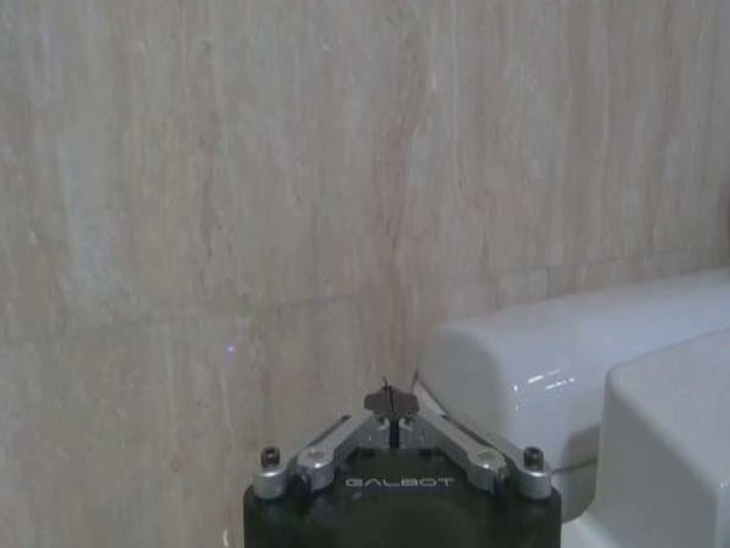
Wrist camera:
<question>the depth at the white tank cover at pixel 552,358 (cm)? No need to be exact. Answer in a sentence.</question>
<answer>Seen from the camera, the white tank cover at pixel 552,358 lies at a depth of 28 cm.</answer>
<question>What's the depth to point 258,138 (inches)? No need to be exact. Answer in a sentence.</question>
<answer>The range from the camera to point 258,138 is 13 in.</answer>
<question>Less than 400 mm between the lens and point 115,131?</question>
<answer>yep</answer>
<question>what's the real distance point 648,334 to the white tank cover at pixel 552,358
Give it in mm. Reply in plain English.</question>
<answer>Straight-line distance, point 648,334 to the white tank cover at pixel 552,358: 89 mm.</answer>
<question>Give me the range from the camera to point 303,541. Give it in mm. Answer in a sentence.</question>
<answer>Seen from the camera, point 303,541 lies at a depth of 104 mm.</answer>
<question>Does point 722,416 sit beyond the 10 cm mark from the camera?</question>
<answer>yep</answer>
